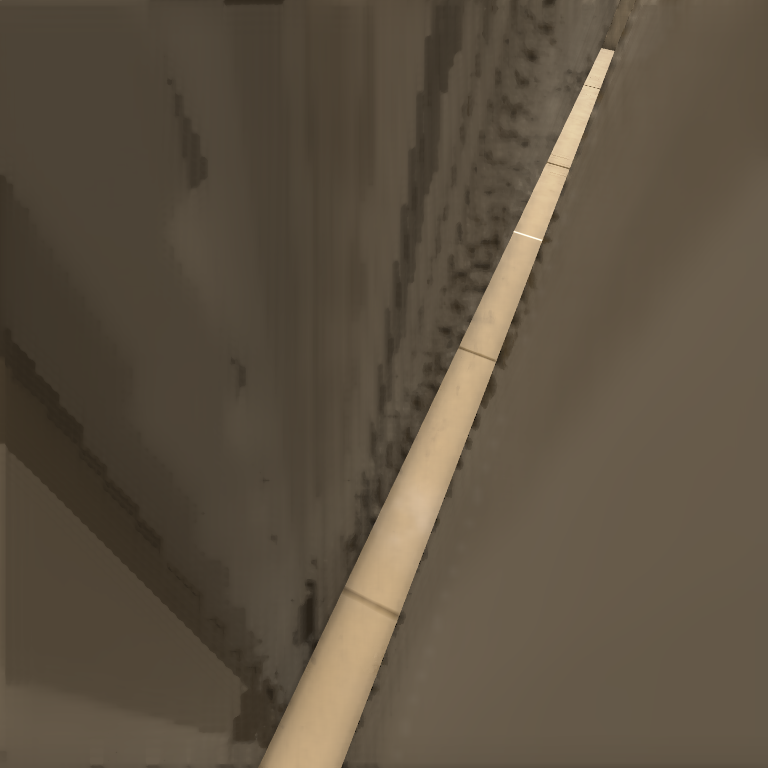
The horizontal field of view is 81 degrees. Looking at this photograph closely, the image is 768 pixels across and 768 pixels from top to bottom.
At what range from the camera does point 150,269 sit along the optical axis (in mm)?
69

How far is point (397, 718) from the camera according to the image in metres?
0.16

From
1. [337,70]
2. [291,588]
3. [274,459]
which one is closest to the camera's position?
[337,70]

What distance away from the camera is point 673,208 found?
72 millimetres

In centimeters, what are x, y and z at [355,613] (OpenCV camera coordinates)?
(-3.2, 25.9, 50.9)

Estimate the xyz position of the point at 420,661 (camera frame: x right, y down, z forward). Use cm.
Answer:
(1.3, 9.7, 15.8)

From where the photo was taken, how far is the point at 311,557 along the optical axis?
0.27 metres

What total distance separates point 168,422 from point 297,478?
0.10 meters

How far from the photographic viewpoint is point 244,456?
127mm

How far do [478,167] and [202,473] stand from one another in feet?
0.90

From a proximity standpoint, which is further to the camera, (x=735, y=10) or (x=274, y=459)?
(x=274, y=459)

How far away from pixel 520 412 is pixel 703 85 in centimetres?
10.2

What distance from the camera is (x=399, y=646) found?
11.70 inches

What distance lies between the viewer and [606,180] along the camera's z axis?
0.618ft

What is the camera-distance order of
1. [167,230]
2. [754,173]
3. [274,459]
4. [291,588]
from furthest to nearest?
[291,588] → [274,459] → [167,230] → [754,173]

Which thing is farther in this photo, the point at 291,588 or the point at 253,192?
the point at 291,588

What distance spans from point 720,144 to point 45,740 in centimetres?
15.6

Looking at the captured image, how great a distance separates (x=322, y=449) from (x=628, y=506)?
0.17 metres

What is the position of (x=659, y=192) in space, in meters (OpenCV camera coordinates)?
(0.052, -0.036, 0.086)

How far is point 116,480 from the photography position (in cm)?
8.0

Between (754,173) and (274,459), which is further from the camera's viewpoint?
(274,459)

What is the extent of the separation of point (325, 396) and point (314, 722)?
0.42 metres

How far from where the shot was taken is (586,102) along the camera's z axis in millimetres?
1774
